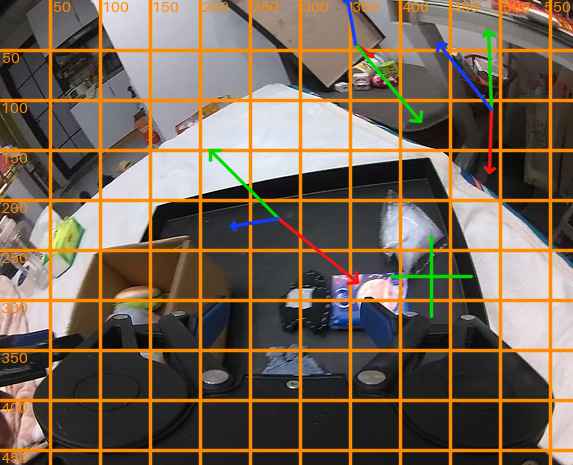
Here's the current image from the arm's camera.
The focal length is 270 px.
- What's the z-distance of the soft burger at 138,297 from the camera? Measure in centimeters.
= 26.3
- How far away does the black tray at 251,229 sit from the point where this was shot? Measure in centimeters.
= 34.8
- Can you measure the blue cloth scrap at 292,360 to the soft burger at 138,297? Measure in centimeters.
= 18.6
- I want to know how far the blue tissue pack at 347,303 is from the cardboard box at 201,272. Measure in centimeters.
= 13.3
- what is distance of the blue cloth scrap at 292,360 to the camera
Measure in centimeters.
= 21.8
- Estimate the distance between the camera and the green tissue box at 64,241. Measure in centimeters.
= 46.3
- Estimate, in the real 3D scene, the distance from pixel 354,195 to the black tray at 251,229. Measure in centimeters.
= 14.1
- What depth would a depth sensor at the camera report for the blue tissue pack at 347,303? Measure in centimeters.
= 23.2
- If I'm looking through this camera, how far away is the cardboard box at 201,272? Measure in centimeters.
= 22.3
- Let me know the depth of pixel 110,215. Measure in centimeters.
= 53.0
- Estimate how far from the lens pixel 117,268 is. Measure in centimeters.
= 27.1
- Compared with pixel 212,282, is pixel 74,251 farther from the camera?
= yep
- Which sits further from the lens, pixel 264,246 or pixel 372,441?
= pixel 264,246
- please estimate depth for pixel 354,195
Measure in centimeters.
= 33.4
